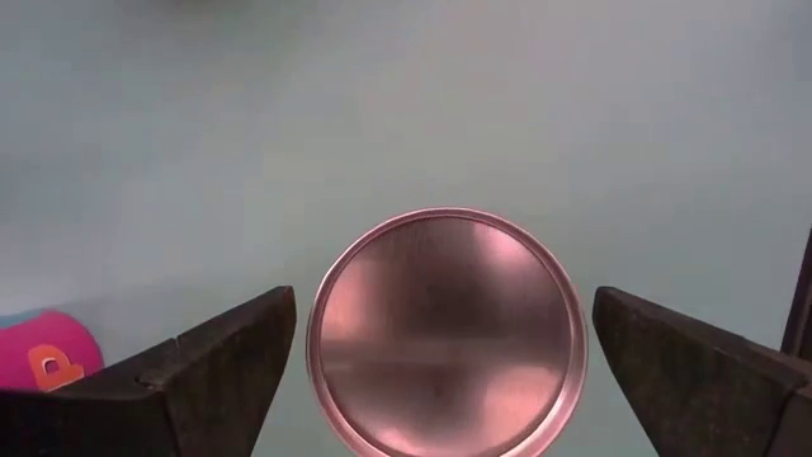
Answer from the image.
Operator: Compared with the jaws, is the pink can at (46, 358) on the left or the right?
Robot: left
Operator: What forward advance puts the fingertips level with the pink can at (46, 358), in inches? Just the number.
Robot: 1.8
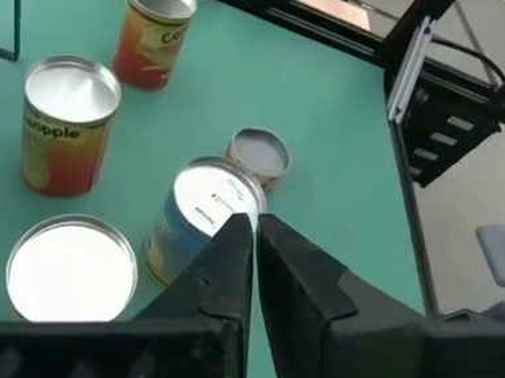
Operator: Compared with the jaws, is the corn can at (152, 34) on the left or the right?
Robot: left
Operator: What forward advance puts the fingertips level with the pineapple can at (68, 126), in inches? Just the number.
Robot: 7.2
